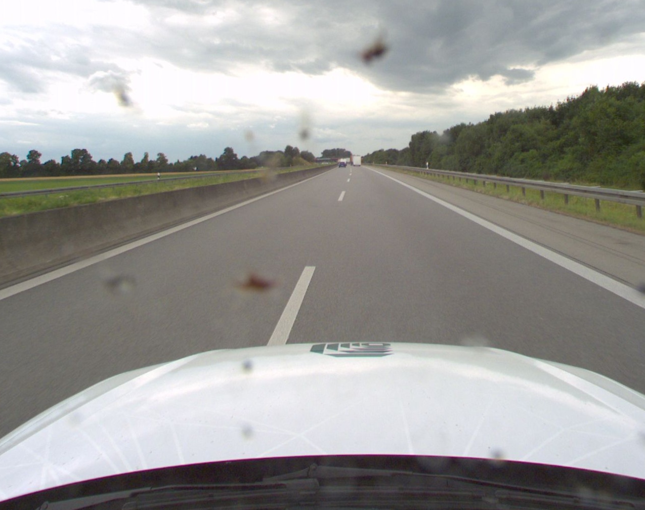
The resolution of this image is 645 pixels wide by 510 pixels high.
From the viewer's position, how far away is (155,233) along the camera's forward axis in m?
11.1

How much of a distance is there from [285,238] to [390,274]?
367cm

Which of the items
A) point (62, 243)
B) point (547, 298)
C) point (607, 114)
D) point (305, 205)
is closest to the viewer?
point (547, 298)

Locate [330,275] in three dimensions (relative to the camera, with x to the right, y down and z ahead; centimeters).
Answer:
(11, 23, 670)

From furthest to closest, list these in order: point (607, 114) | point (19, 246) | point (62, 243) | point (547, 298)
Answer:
1. point (607, 114)
2. point (62, 243)
3. point (19, 246)
4. point (547, 298)

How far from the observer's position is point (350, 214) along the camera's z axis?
1402cm

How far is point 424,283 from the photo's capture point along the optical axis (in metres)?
6.09

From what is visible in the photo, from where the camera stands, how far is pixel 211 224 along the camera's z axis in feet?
40.3

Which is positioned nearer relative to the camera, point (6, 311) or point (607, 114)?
point (6, 311)

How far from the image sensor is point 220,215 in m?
14.5

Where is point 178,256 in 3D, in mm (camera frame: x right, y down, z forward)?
(-2361, -25, 8349)

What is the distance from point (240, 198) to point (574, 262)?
1455cm

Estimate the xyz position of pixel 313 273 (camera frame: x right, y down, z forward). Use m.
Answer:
(-0.10, 0.21, 6.87)

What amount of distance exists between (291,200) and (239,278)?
42.0 ft

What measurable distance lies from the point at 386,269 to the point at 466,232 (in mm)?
3973

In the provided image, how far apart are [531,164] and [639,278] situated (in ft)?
239

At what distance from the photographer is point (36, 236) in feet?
25.3

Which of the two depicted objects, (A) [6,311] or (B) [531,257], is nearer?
(A) [6,311]

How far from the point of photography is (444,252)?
7904 millimetres

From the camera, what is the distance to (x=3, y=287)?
6.55 metres

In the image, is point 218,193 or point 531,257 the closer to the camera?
point 531,257

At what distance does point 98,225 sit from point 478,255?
6.86m

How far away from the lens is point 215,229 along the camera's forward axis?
452 inches
